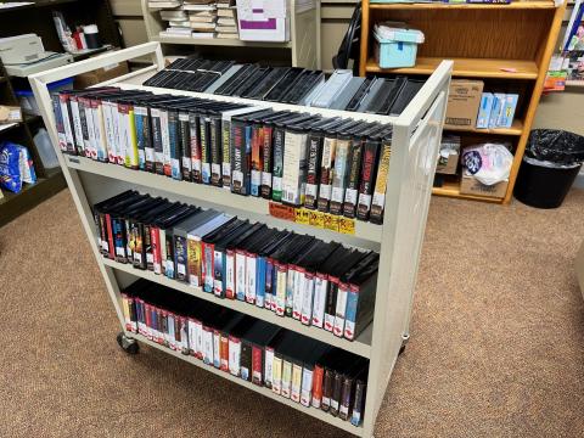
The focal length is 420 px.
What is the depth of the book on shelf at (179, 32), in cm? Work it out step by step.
Edge pixels: (164, 31), (191, 33)
True size ≈ 17.6 cm
Size in pixels = √((191 - 164)² + (33 - 31)²) = 27 px
Distance from the camera = focal length × true size / size in pixels = 420 × 17.6 / 27 = 273.8 cm
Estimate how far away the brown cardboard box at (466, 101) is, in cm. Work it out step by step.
Edge pixels: (467, 79), (461, 128)
True size ≈ 28.2 cm
Size in pixels = √((467 - 461)² + (128 - 79)²) = 49 px
Distance from the camera = focal length × true size / size in pixels = 420 × 28.2 / 49 = 241.7 cm
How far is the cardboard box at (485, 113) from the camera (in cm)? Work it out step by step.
Edge pixels: (488, 92), (482, 128)
True size ≈ 21.6 cm
Size in pixels = √((488 - 482)² + (128 - 92)²) = 36 px
Distance from the camera = focal length × true size / size in pixels = 420 × 21.6 / 36 = 252.0 cm
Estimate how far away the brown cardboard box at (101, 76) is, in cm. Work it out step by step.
Edge pixels: (74, 83), (128, 67)
True size ≈ 39.5 cm
Size in pixels = √((128 - 74)² + (83 - 67)²) = 56 px
Distance from the camera = focal length × true size / size in pixels = 420 × 39.5 / 56 = 296.2 cm
